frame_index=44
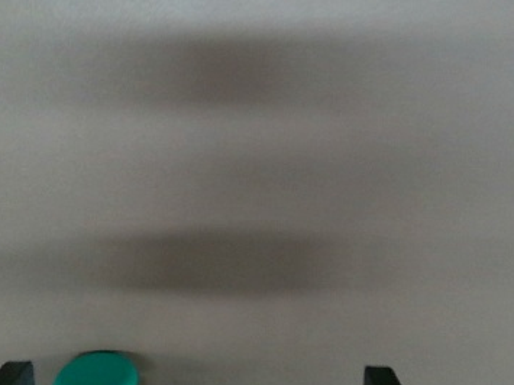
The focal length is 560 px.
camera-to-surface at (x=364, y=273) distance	26.9cm
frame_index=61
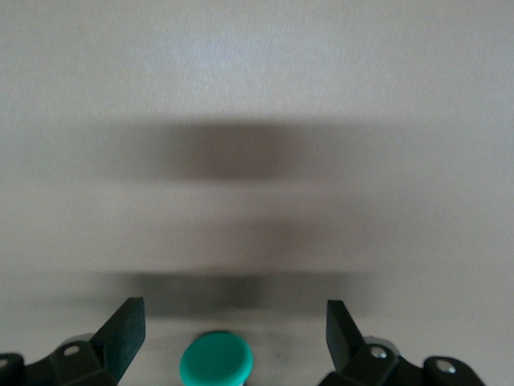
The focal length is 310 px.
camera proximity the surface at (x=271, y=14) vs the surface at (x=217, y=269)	The surface at (x=271, y=14)
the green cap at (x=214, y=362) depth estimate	16.3cm
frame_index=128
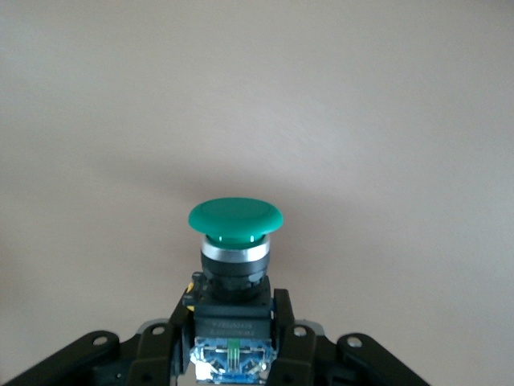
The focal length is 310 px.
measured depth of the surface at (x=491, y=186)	34.3cm
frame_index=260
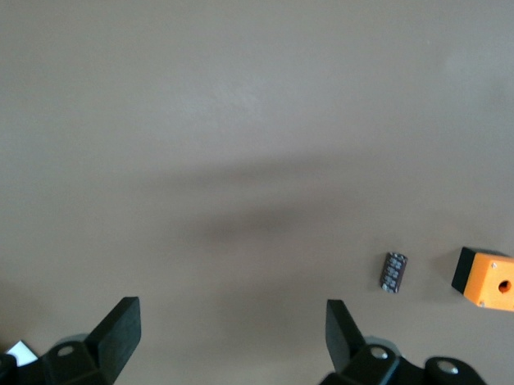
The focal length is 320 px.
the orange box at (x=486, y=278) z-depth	48.9cm
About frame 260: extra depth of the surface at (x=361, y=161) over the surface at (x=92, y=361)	39.8cm
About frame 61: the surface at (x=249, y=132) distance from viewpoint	15.3cm
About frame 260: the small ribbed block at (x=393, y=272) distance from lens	52.3cm
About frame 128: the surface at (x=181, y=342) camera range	12.3cm
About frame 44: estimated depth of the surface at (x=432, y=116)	24.7cm
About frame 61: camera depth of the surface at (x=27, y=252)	16.8cm
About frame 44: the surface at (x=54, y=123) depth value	24.1cm
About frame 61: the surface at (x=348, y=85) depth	14.9cm
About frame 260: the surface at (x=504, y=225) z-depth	54.1cm
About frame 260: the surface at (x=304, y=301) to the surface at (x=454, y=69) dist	44.5cm
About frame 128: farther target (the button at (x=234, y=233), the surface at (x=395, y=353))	The surface at (x=395, y=353)
